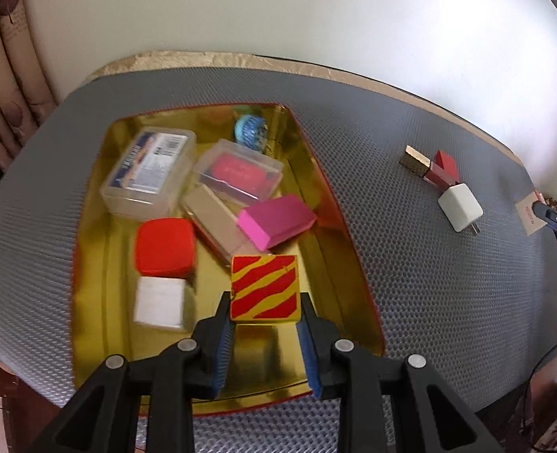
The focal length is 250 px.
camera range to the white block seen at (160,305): 12.4cm
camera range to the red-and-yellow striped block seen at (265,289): 10.0cm
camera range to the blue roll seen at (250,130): 20.5cm
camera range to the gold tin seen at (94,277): 13.0cm
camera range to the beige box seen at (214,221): 17.1cm
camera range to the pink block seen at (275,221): 16.7cm
